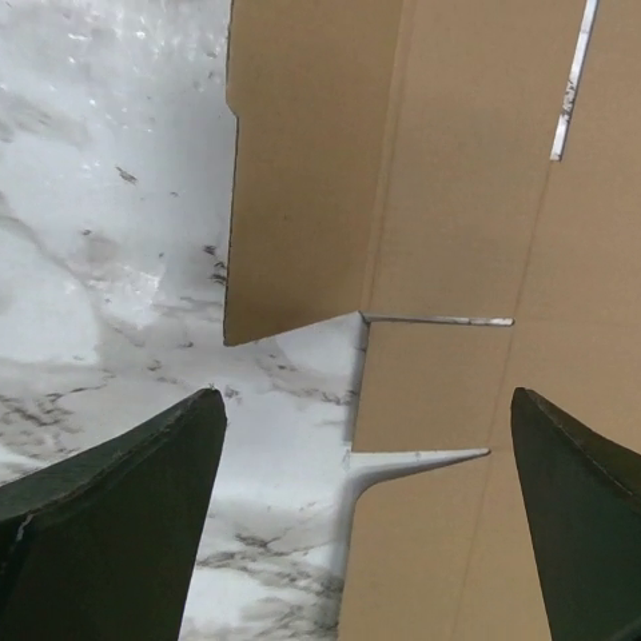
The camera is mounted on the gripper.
left or right of the gripper, the slit at x=422, y=461?
=> Right.
Ignoring left-right and up-down, how far ahead of the fingers along the gripper's axis is the slit at x=422, y=461 in centimeters?
=> 3.0 cm.
